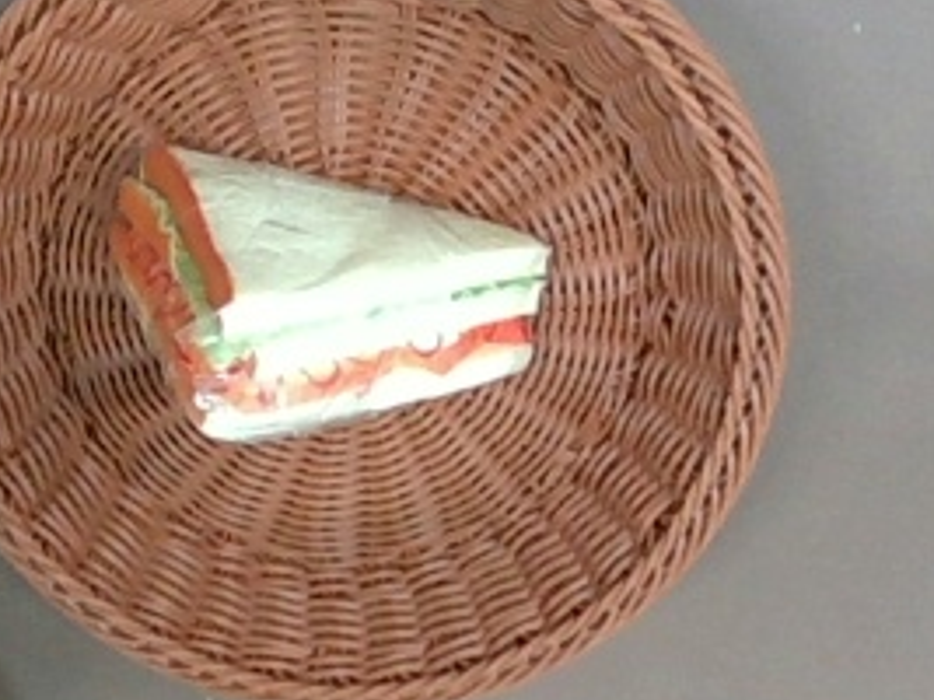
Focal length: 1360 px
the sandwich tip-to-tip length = 0.143 meters
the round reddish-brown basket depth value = 0.502 meters
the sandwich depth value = 0.389 meters
